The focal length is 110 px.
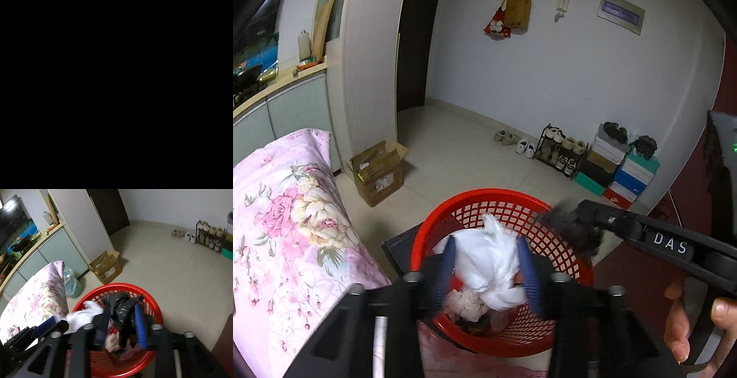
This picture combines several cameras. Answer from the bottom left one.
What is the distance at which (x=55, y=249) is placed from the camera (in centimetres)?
105.8

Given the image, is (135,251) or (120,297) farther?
(135,251)

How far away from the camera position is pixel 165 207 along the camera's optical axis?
128.7 cm

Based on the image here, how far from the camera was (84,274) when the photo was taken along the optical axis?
1481mm

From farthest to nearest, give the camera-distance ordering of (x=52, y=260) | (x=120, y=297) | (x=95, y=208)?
1. (x=52, y=260)
2. (x=95, y=208)
3. (x=120, y=297)

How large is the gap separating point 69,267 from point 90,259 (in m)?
0.358

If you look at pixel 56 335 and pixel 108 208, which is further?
pixel 108 208

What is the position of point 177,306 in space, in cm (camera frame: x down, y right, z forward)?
(19.2, 49.6, 77.2)

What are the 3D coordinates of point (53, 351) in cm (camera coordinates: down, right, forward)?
(4.4, -4.1, 5.0)

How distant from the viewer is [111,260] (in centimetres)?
109.3

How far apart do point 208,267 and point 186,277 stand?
32.4 centimetres

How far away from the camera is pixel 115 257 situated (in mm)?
1115

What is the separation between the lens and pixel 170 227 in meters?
1.503

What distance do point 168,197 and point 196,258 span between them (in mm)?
1012

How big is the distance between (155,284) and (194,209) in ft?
4.031

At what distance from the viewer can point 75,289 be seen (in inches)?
46.46

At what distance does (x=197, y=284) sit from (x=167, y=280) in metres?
0.303

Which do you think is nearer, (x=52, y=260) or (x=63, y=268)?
(x=63, y=268)

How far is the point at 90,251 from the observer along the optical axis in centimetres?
107.6

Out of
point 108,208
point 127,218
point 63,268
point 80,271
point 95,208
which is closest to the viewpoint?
point 63,268

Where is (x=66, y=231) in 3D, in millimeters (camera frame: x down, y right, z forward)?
(-586, -580, 1031)

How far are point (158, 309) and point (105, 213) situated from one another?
212.9 cm

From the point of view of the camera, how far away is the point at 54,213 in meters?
0.853
